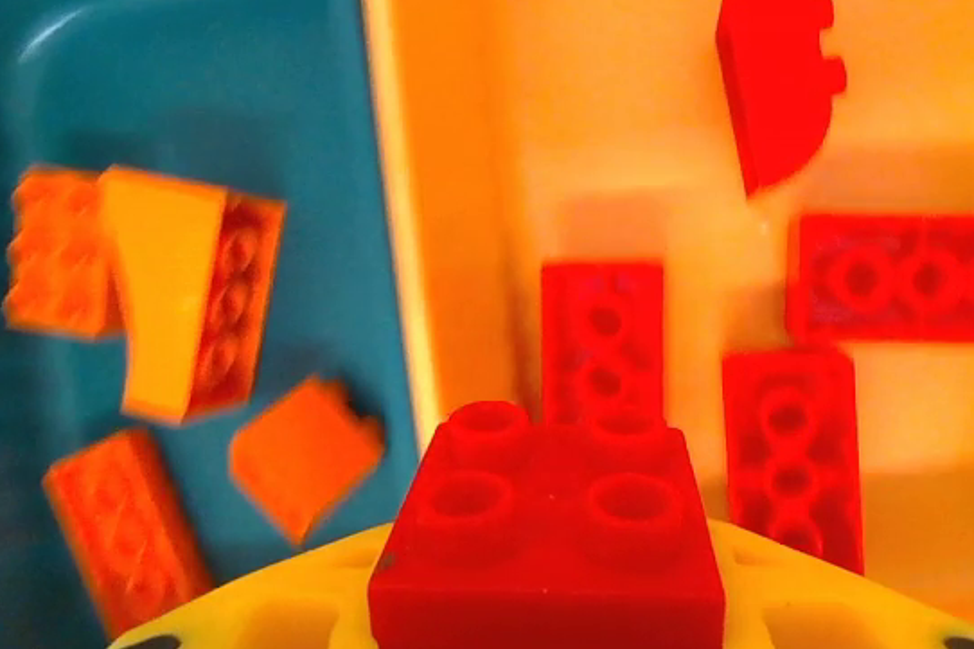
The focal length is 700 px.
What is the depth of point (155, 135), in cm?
22.6
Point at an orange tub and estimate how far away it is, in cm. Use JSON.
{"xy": [543, 2], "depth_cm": 19.9}
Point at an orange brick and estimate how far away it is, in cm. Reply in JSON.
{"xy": [128, 534], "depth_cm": 22.0}
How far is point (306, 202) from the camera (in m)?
0.218
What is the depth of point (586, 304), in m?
0.178
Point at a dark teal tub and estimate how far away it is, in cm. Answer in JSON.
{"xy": [168, 26], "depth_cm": 22.2}
